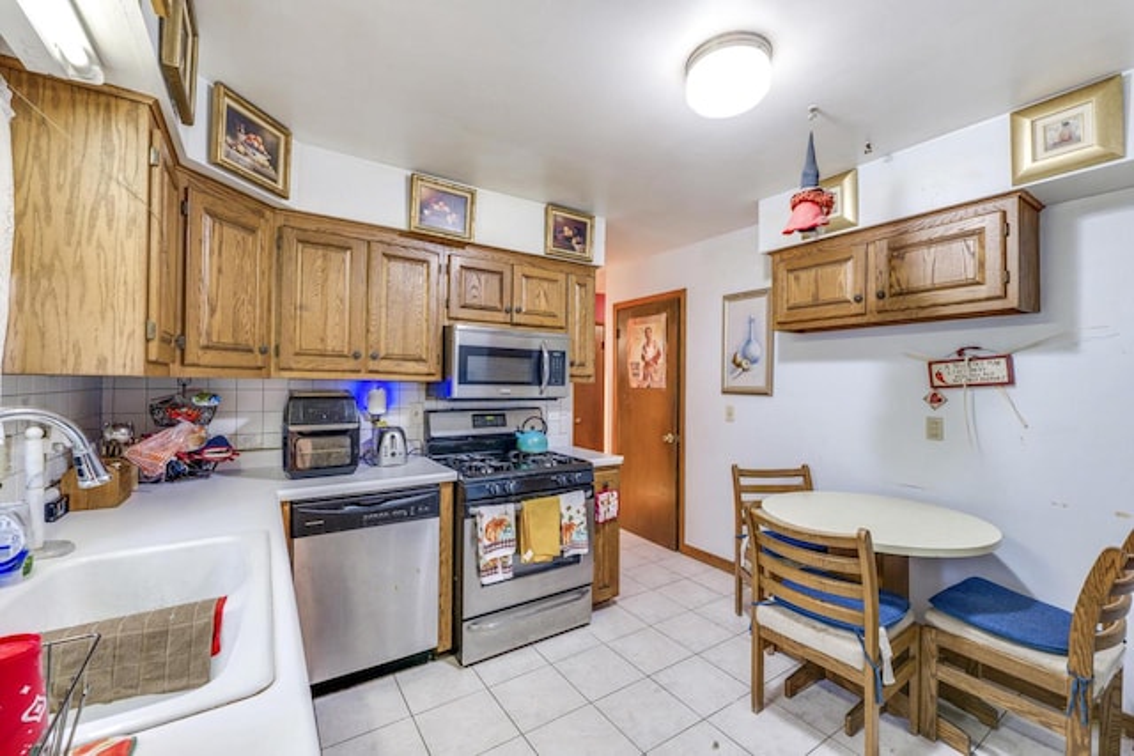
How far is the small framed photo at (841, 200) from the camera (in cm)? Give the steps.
Edges: (840, 172), (845, 230)
Actual span ≈ 28.2 cm
Span in pixels = √((845 - 840)² + (230 - 172)²) = 58 px
Focal length ≈ 480 px
Distance from the camera = focal length × actual span / span in pixels = 480 × 28.2 / 58 = 233.4 cm
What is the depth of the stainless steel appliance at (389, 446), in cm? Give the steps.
Edges: (391, 425), (391, 466)
Actual span ≈ 20.7 cm
Span in pixels = 466 - 425 = 41 px
Distance from the camera = focal length × actual span / span in pixels = 480 × 20.7 / 41 = 242.3 cm
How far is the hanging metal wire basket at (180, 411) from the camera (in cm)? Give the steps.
Edges: (148, 409), (219, 406)
Actual span ≈ 29.6 cm
Span in pixels = √((219 - 148)² + (409 - 406)²) = 71 px
Distance from the camera = focal length × actual span / span in pixels = 480 × 29.6 / 71 = 200.1 cm
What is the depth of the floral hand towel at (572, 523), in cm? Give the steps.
Edges: (573, 491), (576, 555)
Actual span ≈ 33.0 cm
Span in pixels = √((576 - 573)² + (555 - 491)²) = 64 px
Distance from the camera = focal length × actual span / span in pixels = 480 × 33.0 / 64 = 247.5 cm
